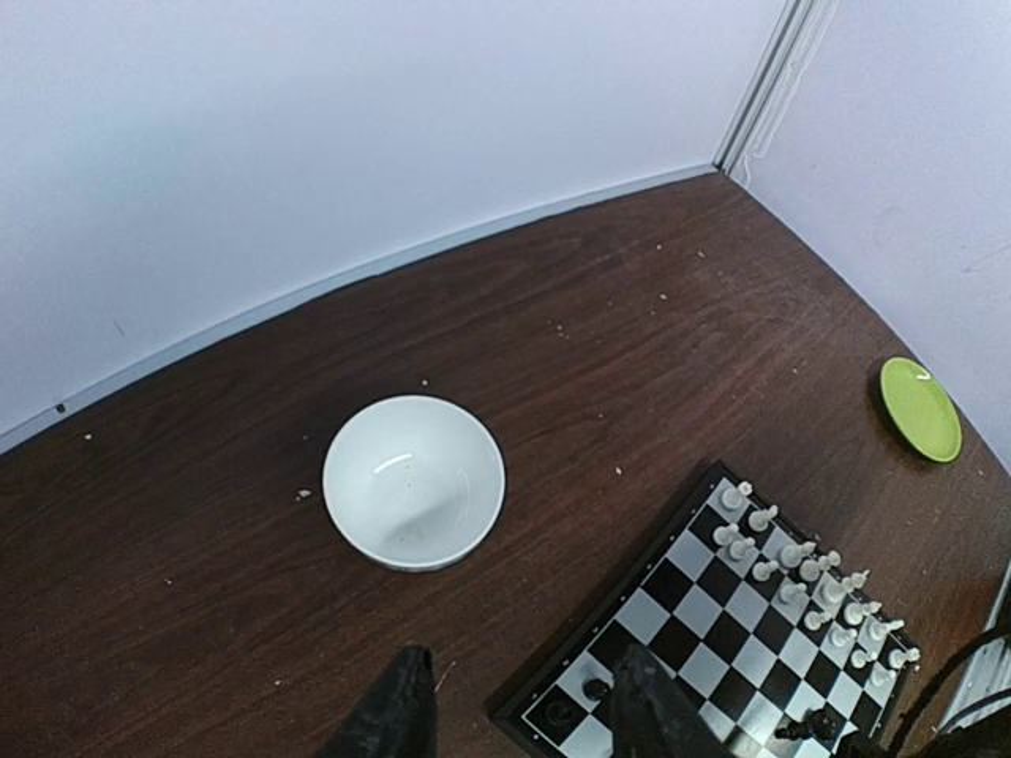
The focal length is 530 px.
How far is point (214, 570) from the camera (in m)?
0.33
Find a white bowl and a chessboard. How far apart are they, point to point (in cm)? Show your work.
White bowl: at (413, 469), depth ≈ 37.7 cm
Chessboard: at (738, 648), depth ≈ 34.9 cm
Offset across the image ≈ 27.8 cm
Depth offset = 37.7 − 34.9 = 2.8 cm
Straight-line distance = √(offset across the image² + depth offset²) = √(27.8² + 2.8²) = 27.9 cm
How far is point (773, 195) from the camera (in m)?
0.78
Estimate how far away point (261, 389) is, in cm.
41.7
